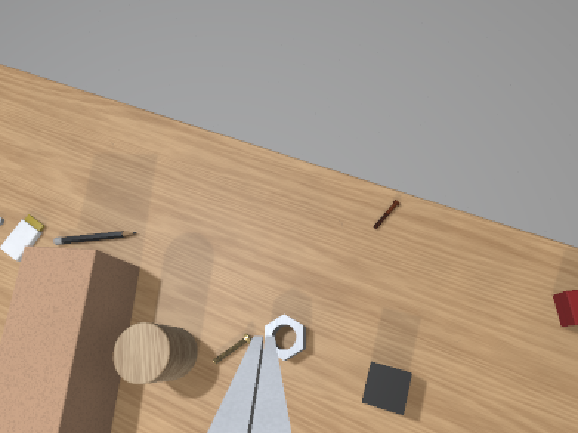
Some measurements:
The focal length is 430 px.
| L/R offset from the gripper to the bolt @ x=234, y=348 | Left by 56 millimetres. |
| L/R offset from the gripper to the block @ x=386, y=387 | Right by 88 millimetres. |
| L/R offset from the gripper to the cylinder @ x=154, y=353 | Left by 120 millimetres. |
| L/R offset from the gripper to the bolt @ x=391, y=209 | Right by 108 millimetres. |
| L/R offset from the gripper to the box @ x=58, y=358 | Left by 203 millimetres. |
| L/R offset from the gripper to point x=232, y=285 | Left by 61 millimetres. |
